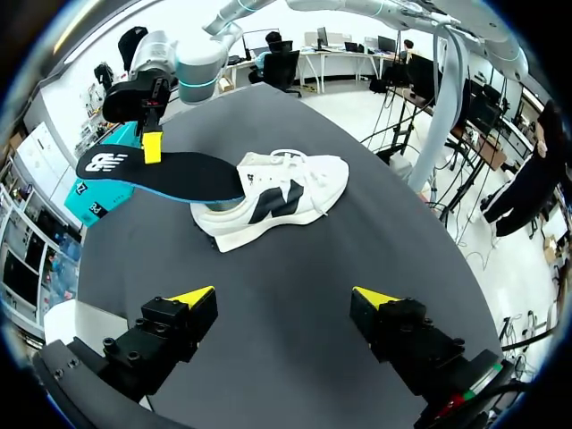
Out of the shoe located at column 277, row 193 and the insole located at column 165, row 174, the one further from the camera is the shoe.
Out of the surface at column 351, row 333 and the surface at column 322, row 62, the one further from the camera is the surface at column 322, row 62.
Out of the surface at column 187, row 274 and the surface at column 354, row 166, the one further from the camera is the surface at column 354, row 166.
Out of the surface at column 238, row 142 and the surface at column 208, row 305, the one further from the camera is the surface at column 238, row 142.
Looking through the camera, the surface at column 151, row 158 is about 183mm away.
